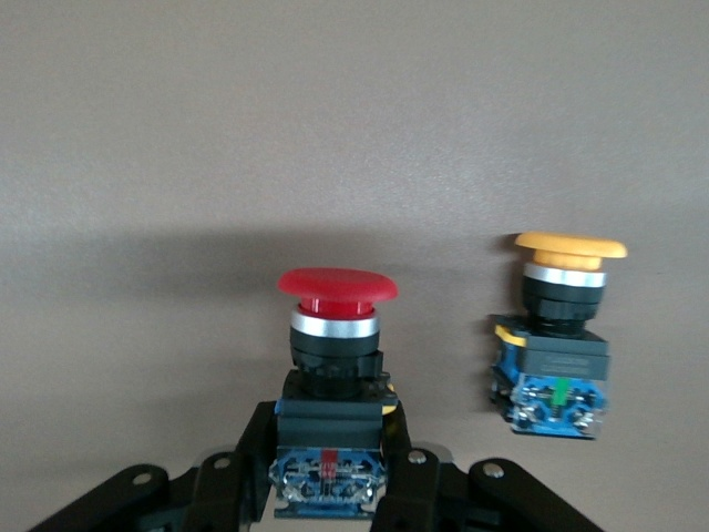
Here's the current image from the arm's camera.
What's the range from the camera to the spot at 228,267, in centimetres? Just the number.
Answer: 18.1
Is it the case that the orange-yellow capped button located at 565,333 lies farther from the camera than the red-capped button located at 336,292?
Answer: Yes
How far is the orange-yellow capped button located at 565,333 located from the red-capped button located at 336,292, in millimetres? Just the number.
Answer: 93
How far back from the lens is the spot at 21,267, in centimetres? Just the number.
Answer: 18.0
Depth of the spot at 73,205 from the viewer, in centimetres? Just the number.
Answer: 17.8
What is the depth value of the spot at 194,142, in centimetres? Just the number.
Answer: 17.6
